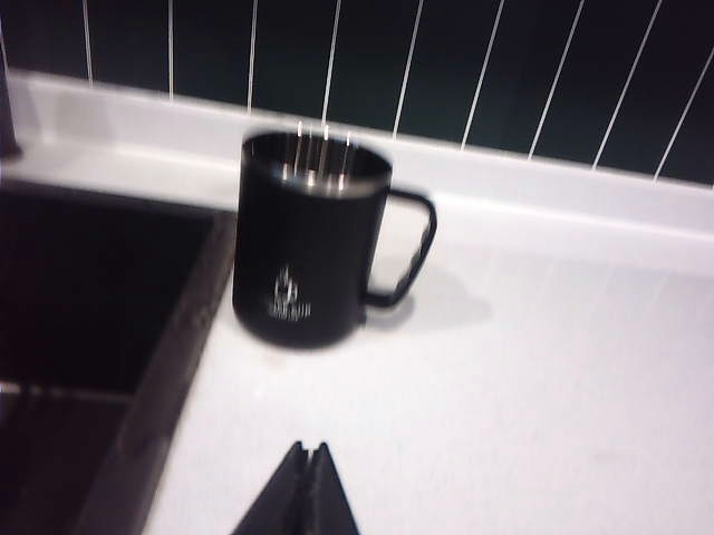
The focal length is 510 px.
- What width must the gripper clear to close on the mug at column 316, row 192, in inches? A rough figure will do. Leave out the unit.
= 4
